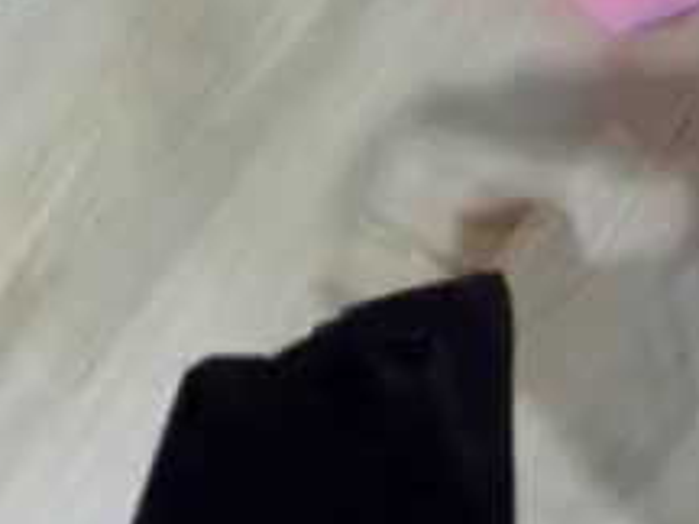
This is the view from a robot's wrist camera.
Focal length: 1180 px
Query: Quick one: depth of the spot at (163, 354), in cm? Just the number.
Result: 45.0
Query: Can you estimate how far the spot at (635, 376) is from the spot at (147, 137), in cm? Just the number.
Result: 19.9
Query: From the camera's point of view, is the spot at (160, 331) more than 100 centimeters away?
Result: No.
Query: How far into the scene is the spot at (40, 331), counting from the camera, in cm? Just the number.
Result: 46.1
